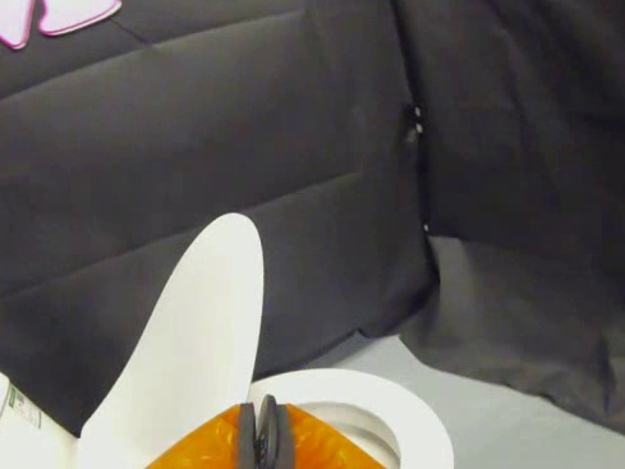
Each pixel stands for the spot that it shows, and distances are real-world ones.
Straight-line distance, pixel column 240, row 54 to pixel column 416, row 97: 37 cm.
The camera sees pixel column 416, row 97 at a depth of 81 cm.
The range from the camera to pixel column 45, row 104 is 55 cm.
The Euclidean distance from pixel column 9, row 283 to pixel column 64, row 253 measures 14 cm.
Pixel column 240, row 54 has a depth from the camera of 64 cm.
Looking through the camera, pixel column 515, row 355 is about 79 cm away.
